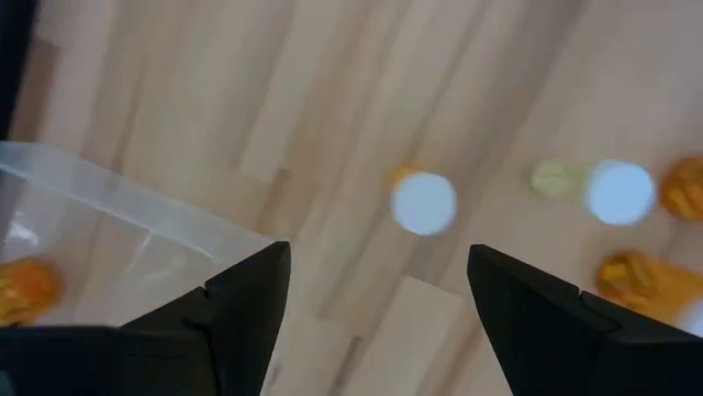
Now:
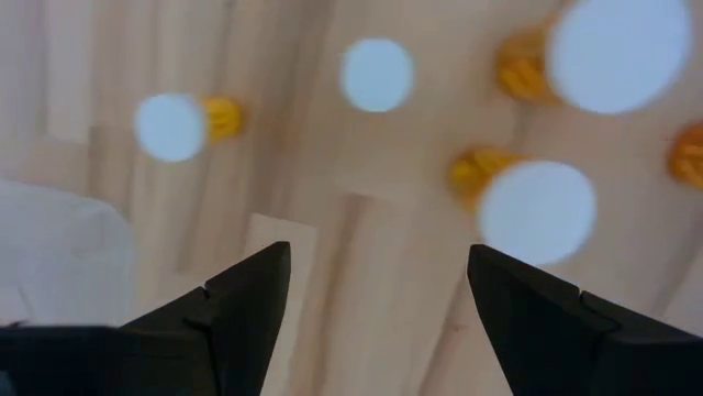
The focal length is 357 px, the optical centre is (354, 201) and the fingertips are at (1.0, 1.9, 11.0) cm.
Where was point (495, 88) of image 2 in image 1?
[659, 205]
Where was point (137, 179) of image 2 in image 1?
[307, 224]
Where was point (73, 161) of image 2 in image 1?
[252, 195]
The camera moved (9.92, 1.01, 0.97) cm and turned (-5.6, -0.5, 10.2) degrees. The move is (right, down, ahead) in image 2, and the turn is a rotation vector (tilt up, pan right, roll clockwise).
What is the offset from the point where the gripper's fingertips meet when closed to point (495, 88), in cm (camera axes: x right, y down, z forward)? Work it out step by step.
Same point in image 1: (659, 205)
Lens distortion: small
Corrected for the turn = (659, 205) rotated by (5.6, 0.5, -10.2) degrees = (661, 115)
Disparity in x = 661 - 495 = 166 px
Pixels from centre = 661 - 354 = 307 px
Depth = (focal length × move right - pixels from centre × move ahead) / disparity = (357 × 9.92 - 307 × 0.97) / 166 = (3541.44 - 297.79) / 166 = 3243.65 / 166 = 19.5 cm
Right of the camera = (x - centre x) × depth / focal length = (495 - 354) × 19.5 / 357 = 7.7 cm
Down from the camera = (y - centre y) × depth / focal length = (88 - 201) × 19.5 / 357 = -6.2 cm
From the fingertips = (right, down, depth) - fingertips = (7.7, -6.2, 19.5) - (1.0, 1.9, 11.0) = (6.7, -8.1, 8.5) cm
Is that point where the fingertips would close? no
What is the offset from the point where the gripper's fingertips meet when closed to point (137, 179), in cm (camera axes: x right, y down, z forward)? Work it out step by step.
Same point in image 1: (307, 224)
Lens distortion: small
Corrected for the turn = (307, 224) rotated by (5.6, 0.5, -10.2) degrees = (312, 197)
Disparity in x = 312 - 137 = 175 px
Pixels from centre = 312 - 354 = -42 px
Depth = (focal length × move right - pixels from centre × move ahead) / disparity = (357 × 9.92 - (-42) × 0.97) / 175 = (3541.44 - (-40.74)) / 175 = 3582.18 / 175 = 20.5 cm
Right of the camera = (x - centre x) × depth / focal length = (137 - 354) × 20.5 / 357 = -12.5 cm
Down from the camera = (y - centre y) × depth / focal length = (179 - 201) × 20.5 / 357 = -1.3 cm
From the fingertips = (right, down, depth) - fingertips = (-12.5, -1.3, 20.5) - (1.0, 1.9, 11.0) = (-13.5, -3.2, 9.5) cm
Is that point where the fingertips would close? no
